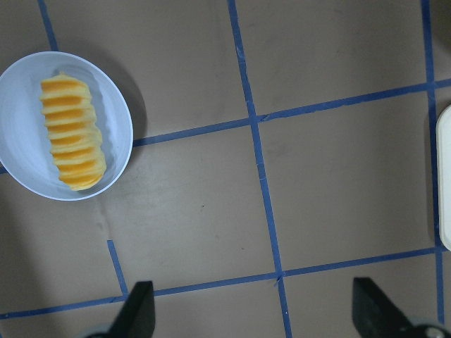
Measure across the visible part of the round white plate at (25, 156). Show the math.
Real size ≈ 20.0 cm
Endpoints: (66, 53), (66, 200)
Apparent size = 200 − 53 = 147 px
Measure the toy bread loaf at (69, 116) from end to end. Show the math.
Real size ≈ 15.3 cm
Endpoints: (60, 73), (86, 188)
Apparent size = √((86 − 60)² + (188 − 73)²) = 118 px
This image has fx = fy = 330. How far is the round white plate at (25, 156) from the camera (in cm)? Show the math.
Depth = focal length × real size ÷ apparent size = 330 × 20.0 ÷ 147 = 44.9 cm
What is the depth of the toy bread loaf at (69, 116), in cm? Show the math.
Depth = focal length × real size ÷ apparent size = 330 × 15.3 ÷ 118 = 42.8 cm
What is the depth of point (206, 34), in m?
0.43
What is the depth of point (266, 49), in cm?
43.0
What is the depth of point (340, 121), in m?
0.45
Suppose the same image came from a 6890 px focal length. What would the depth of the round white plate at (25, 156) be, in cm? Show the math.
Depth = focal length × real size ÷ apparent size = 6890 × 20.0 ÷ 147 = 937.4 cm
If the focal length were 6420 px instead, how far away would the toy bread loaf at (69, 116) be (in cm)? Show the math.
Depth = focal length × real size ÷ apparent size = 6420 × 15.3 ÷ 118 = 832.4 cm
